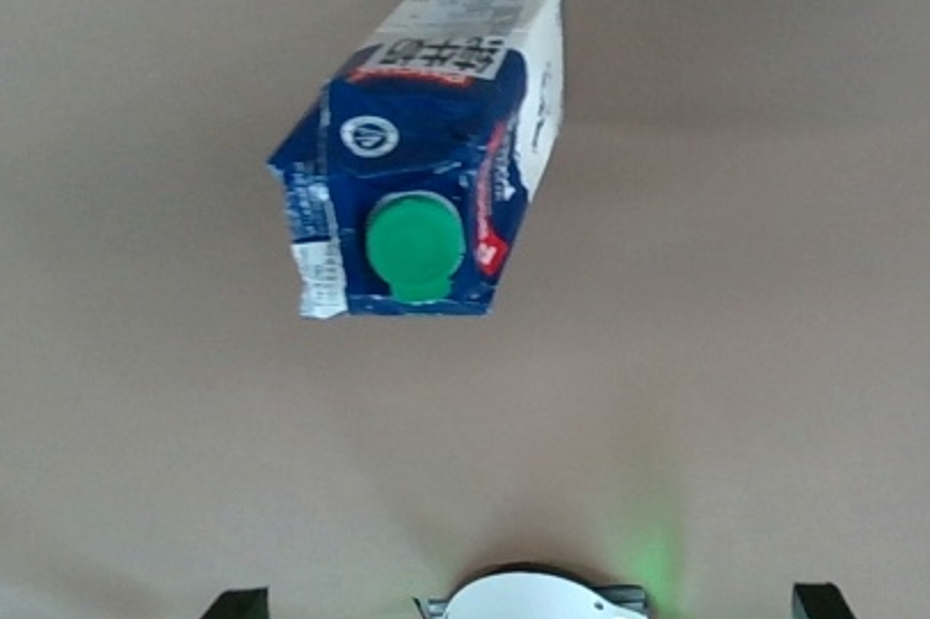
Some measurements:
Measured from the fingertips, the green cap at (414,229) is 15.5 cm away.
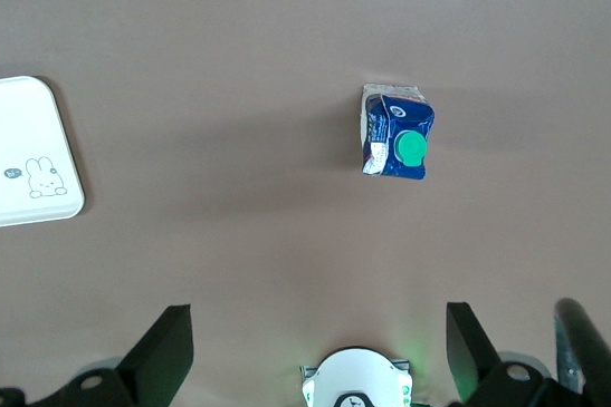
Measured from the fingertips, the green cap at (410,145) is 28.1 cm away.
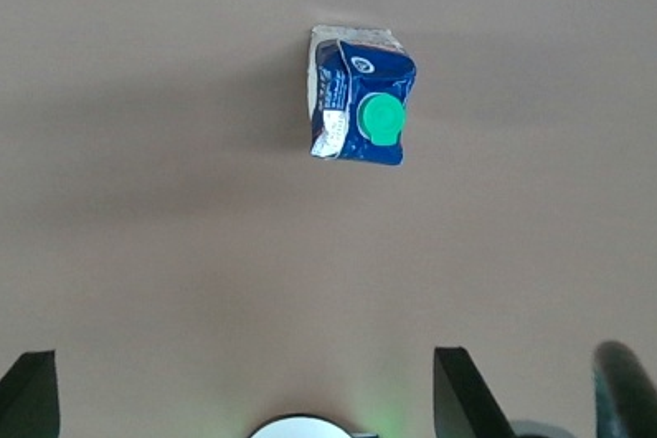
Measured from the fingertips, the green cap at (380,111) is 28.6 cm away.
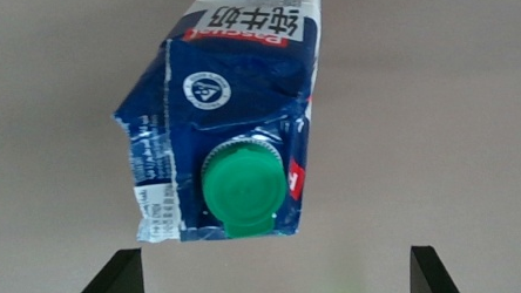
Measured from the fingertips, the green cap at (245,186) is 2.7 cm away.
